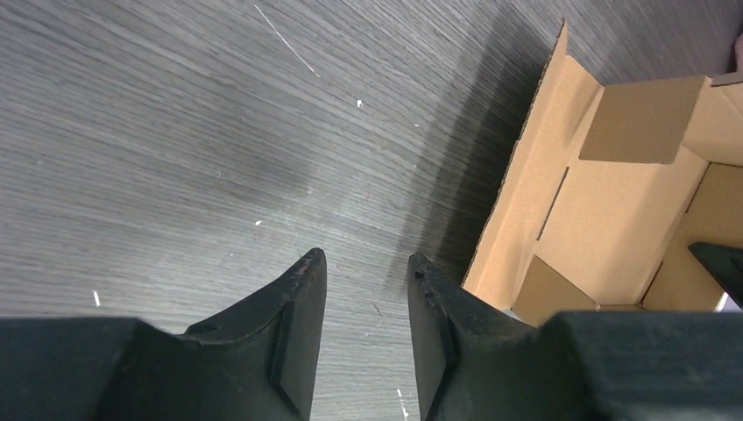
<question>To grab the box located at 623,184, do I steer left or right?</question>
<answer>Right.</answer>
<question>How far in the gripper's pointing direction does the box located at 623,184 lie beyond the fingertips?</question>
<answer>Around 14.6 centimetres to go.</answer>
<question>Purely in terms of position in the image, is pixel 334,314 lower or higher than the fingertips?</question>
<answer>Pixel 334,314 is lower in the image.</answer>
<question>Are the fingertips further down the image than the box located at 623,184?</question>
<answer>Yes.</answer>
